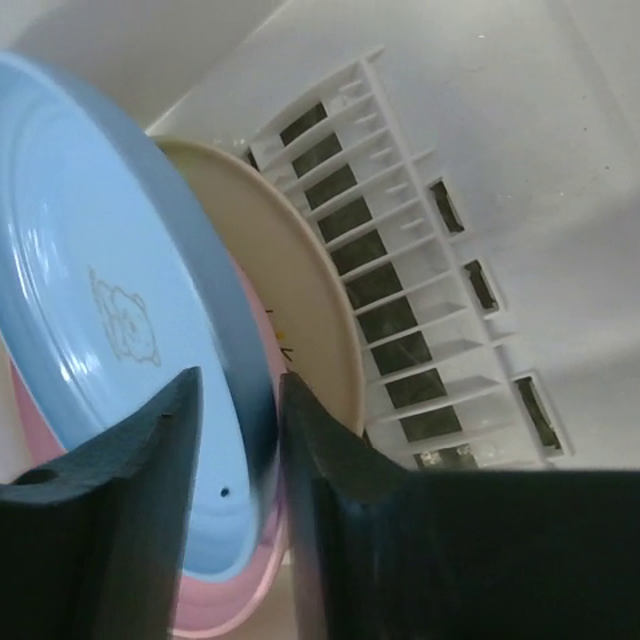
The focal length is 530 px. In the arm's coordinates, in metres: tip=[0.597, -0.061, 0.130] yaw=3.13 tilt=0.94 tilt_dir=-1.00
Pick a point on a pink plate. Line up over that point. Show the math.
Pink plate: pixel (220, 607)
Spot straight below the gripper: (350, 346)
Offset right in the picture ~ -0.034 m
Offset up in the picture ~ -0.103 m
Picture right, in the arm's axes = (cos(yaw), sin(yaw)) = (cos(3.13), sin(3.13)) = (-1.000, 0.012)
Picture up, in the arm's axes = (-sin(yaw), cos(yaw)) = (-0.012, -1.000)
Move = offset right * picture right + offset up * picture up = -0.034 * (-1.000, 0.012) + (-0.103) * (-0.012, -1.000) = (0.035, 0.103) m
Target = tip + move = (0.597, -0.061) + (0.035, 0.103) = (0.632, 0.042) m
Length of the move = sqrt(0.035**2 + 0.103**2) = 0.109 m
Lined up already (within 0.02 m)? 0.109 >= 0.02, so no
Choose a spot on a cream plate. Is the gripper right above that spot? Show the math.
Cream plate: pixel (287, 254)
Spot straight below the gripper: (350, 346)
Offset right in the picture ~ -0.024 m
Offset up in the picture ~ 0.036 m
Picture right, in the arm's axes = (cos(yaw), sin(yaw)) = (cos(3.13), sin(3.13)) = (-1.000, 0.012)
Picture up, in the arm's axes = (-sin(yaw), cos(yaw)) = (-0.012, -1.000)
Move = offset right * picture right + offset up * picture up = -0.024 * (-1.000, 0.012) + 0.036 * (-0.012, -1.000) = (0.024, -0.036) m
Target = tip + move = (0.597, -0.061) + (0.024, -0.036) = (0.621, -0.097) m
Length of the move = sqrt(0.024**2 + (-0.036)**2) = 0.043 m
Lined up (within 0.02 m)? 0.043 >= 0.02, so no
